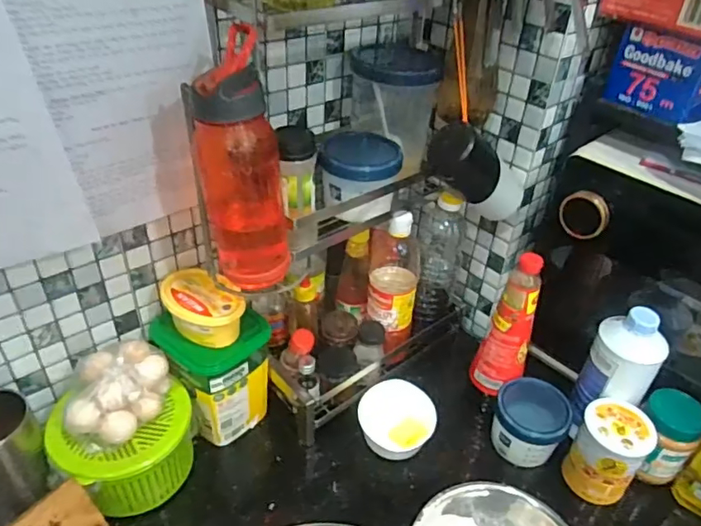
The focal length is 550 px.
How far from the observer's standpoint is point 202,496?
2.396 ft

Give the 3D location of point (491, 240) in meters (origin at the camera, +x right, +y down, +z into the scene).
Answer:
(0.224, -0.035, 0.860)

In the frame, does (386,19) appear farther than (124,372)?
Yes

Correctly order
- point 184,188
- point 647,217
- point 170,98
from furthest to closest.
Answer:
point 647,217 → point 184,188 → point 170,98

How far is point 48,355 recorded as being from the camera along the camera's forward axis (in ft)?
2.22

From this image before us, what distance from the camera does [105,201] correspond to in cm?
58.9

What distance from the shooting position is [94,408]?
2.035ft

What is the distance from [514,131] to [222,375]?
0.51m

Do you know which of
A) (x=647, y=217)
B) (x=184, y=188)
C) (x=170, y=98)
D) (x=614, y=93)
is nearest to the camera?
(x=170, y=98)

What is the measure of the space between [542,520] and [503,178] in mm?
449

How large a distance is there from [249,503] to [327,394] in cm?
17.9

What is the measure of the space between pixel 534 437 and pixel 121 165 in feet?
1.96

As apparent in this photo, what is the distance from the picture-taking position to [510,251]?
0.85 m

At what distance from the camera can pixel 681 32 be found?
0.63 m

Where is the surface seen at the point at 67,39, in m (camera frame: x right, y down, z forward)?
(-0.243, -0.193, 0.492)

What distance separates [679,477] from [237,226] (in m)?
0.67

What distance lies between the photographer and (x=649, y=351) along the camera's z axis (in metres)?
0.69

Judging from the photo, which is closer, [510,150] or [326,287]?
[510,150]

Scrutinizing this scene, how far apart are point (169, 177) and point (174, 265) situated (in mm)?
140

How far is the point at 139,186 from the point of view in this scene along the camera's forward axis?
0.61m

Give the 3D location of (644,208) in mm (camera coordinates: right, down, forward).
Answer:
(433, -80, 794)

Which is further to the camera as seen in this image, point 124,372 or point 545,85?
point 545,85

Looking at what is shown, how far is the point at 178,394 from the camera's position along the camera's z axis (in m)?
0.71
